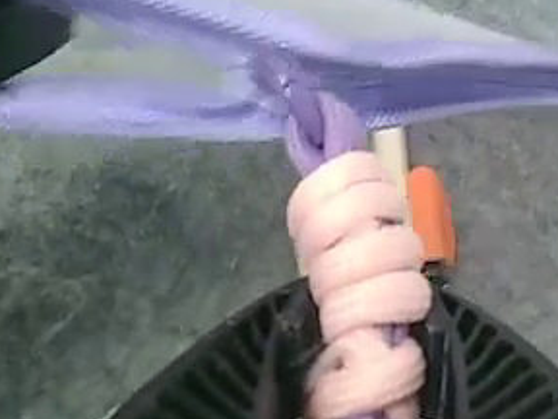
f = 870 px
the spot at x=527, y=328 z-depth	12.6 in
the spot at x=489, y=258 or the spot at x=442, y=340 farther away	the spot at x=489, y=258
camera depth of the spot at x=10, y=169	13.2 in
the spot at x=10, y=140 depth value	13.5 in
